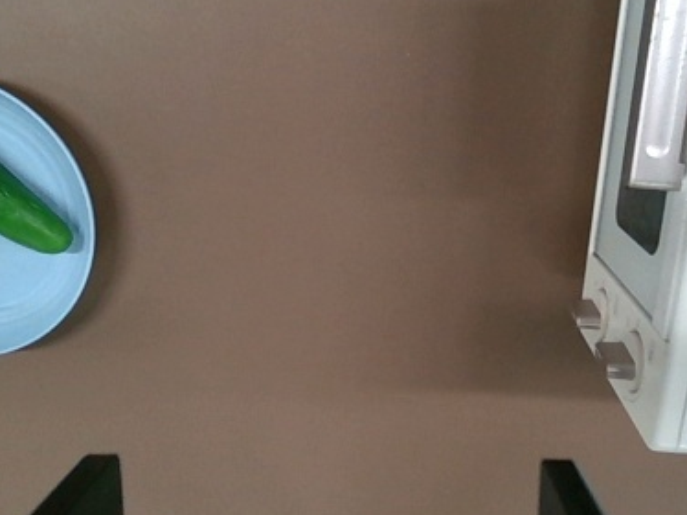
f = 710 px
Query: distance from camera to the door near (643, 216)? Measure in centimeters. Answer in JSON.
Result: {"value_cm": 40.5}
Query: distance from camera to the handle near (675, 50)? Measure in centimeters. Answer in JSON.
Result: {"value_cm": 32.6}
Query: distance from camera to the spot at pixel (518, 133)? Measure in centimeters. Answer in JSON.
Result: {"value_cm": 53.1}
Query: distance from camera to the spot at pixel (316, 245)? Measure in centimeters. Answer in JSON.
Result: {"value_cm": 56.8}
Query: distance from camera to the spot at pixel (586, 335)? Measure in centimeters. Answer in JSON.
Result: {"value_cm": 49.7}
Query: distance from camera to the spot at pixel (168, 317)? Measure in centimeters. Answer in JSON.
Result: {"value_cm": 59.4}
